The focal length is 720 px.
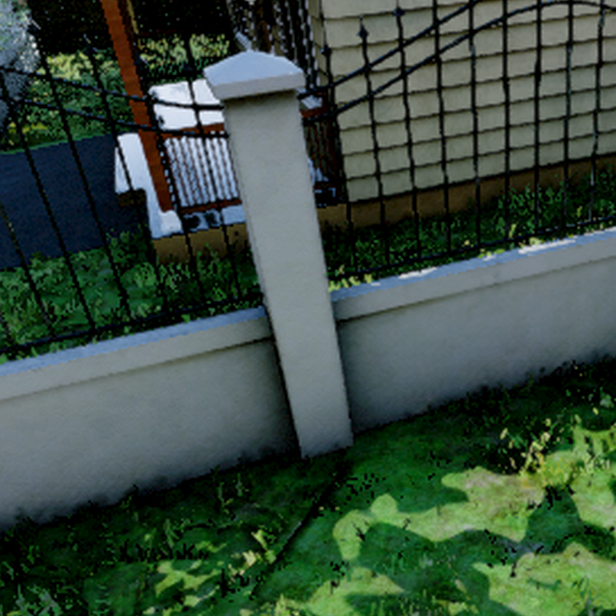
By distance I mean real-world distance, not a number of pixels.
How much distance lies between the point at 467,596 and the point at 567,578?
1.72 feet

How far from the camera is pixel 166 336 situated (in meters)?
4.30

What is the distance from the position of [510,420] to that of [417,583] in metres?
1.48

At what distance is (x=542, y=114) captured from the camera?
7.80m

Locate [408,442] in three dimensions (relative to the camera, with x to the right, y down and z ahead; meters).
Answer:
(0.68, 0.89, 4.64)

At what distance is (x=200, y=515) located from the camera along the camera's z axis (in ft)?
14.6

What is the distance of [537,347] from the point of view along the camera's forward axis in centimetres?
487

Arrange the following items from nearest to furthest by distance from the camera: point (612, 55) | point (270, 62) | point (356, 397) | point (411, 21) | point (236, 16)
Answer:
point (270, 62) → point (356, 397) → point (411, 21) → point (612, 55) → point (236, 16)

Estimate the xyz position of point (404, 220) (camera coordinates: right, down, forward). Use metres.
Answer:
(1.11, -0.94, 8.04)

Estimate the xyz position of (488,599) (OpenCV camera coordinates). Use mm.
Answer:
(907, 1465, 3426)

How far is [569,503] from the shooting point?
388cm

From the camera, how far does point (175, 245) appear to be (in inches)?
302

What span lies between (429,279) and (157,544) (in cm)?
223

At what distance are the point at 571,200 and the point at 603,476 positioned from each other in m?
4.67

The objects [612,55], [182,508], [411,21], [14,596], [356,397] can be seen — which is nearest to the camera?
[14,596]

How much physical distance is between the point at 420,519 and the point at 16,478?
2339 mm

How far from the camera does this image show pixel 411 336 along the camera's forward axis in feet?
15.1

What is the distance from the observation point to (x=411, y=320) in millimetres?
4564

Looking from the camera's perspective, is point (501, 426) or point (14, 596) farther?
point (501, 426)

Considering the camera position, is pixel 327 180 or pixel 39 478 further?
pixel 327 180

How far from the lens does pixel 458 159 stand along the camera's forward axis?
784cm

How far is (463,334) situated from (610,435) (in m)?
1.15

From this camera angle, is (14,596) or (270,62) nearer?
(270,62)
